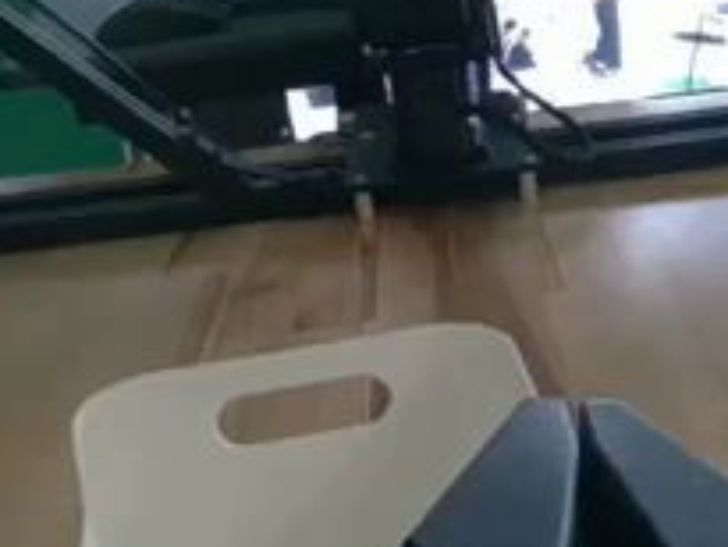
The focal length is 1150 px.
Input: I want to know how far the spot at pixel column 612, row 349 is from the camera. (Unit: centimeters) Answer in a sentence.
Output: In this image, the depth of the spot at pixel column 612, row 349 is roughly 52.9 cm.
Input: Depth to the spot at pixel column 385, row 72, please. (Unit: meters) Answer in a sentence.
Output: The spot at pixel column 385, row 72 lies at roughly 0.739 m from the camera.
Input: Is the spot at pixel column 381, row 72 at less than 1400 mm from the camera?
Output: yes
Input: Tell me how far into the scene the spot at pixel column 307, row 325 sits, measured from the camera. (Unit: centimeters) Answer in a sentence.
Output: The depth of the spot at pixel column 307, row 325 is 60.8 cm.
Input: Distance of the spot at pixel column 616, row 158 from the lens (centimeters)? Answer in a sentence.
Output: Relative to the camera, the spot at pixel column 616, row 158 sits at a depth of 75.6 cm.
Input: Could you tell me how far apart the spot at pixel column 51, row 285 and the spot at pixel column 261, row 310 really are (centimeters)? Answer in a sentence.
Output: Measured point to point, the spot at pixel column 51, row 285 and the spot at pixel column 261, row 310 are 15.4 cm apart.
